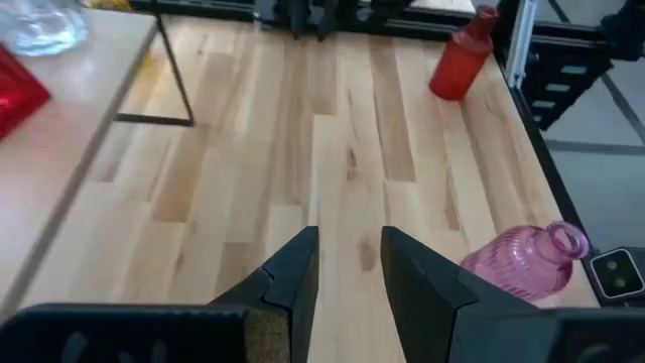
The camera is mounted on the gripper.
Operator: Suppose a laser rangefinder on the camera measures both. Which reflection returns sooner, the red vase at pixel (469, 46) or the ribbed pink vase at pixel (522, 262)?
Robot: The ribbed pink vase.
Operator: A helper must lay a rope straight from the camera to one object. Which requires the shortest rope, the ribbed pink vase at pixel (522, 262) or the red vase at pixel (469, 46)?
Robot: The ribbed pink vase.
Operator: If something struck the ribbed pink vase at pixel (522, 262) on its right as seen in the photo, would the ribbed pink vase at pixel (522, 262) move toward the edge or the middle of the frame?
Robot: The middle.
